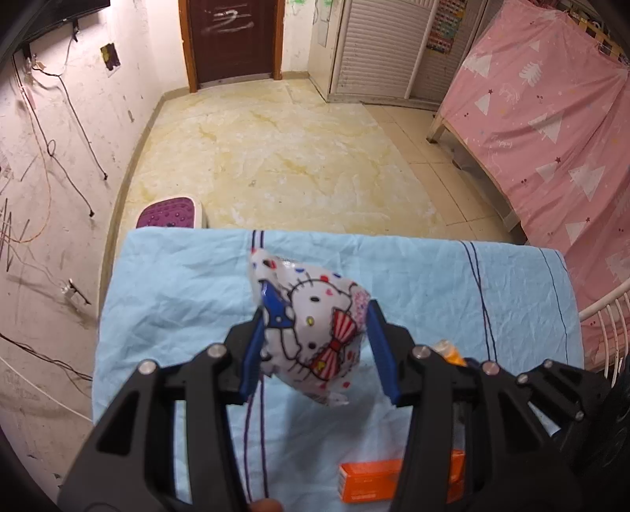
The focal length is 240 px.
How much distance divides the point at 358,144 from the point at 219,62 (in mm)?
1575

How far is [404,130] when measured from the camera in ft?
5.500

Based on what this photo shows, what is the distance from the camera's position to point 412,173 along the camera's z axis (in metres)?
1.415

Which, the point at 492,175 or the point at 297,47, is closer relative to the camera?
the point at 492,175

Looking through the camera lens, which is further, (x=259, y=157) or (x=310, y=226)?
(x=259, y=157)

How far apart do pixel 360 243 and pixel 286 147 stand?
4.477 ft

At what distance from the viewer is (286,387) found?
0.471ft

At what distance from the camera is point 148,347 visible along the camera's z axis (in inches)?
5.44

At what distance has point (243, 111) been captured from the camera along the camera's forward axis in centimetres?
158.0

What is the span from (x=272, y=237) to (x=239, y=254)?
0.100ft

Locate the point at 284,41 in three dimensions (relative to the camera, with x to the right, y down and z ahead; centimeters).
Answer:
(-31.1, -189.4, 159.7)

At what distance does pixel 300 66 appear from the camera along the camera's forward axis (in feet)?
6.199

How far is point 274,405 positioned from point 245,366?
3.75 inches

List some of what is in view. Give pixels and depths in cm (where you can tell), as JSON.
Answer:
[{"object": "light blue cloth", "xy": [177, 283], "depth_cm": 16.6}, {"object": "white Hello Kitty printed bag", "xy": [311, 323], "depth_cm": 8.7}, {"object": "purple footstool", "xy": [169, 213], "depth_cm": 93.7}, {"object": "spool", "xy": [447, 350]}, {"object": "pink-covered bed", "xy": [551, 118]}, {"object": "orange box", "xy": [369, 480]}]

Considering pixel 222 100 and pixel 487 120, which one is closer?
pixel 487 120

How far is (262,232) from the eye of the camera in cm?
19.9

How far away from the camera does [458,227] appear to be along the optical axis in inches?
48.90

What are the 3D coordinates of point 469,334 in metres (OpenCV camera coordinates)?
(0.133, 0.076, 0.174)
